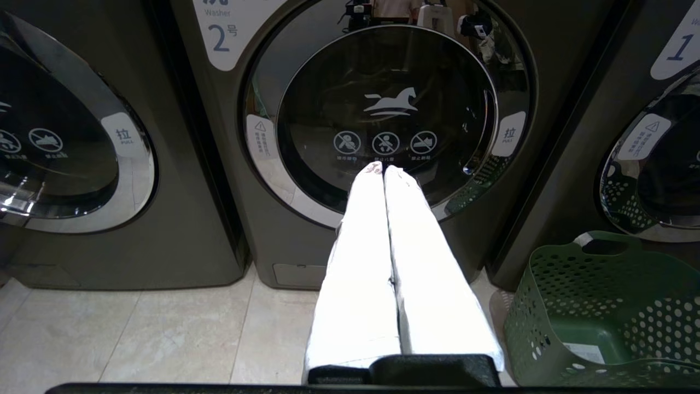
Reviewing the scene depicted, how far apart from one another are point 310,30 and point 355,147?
0.24 meters

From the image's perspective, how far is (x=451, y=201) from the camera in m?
0.82

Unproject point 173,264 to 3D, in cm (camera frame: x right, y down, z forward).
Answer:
(-49.6, 18.3, 101.2)

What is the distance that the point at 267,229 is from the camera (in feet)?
2.96

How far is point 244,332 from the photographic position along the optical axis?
1034 mm

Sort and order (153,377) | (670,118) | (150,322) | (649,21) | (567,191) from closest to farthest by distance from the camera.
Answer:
1. (649,21)
2. (670,118)
3. (567,191)
4. (153,377)
5. (150,322)

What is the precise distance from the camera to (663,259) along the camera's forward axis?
33.22 inches

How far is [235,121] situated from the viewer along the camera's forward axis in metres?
0.67

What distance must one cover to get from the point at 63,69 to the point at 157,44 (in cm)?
16.0

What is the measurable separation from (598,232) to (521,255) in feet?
0.72

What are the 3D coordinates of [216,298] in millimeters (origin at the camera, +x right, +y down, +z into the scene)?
(-409, 305, 1105)

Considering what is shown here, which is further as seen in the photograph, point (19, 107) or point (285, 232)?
point (285, 232)

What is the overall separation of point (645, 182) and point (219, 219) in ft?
3.23

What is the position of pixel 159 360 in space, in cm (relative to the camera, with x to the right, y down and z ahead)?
(-51.9, 44.3, 97.8)

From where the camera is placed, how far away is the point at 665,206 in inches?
31.59

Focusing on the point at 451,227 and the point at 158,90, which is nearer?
the point at 158,90

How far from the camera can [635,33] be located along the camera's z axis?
1.857ft

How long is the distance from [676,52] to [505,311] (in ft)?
2.52

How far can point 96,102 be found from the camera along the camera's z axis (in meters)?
0.64

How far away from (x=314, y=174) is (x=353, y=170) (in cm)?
8.6

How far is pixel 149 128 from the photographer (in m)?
0.69

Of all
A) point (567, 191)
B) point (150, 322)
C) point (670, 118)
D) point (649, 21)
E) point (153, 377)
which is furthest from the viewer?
point (150, 322)

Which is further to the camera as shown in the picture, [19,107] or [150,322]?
[150,322]
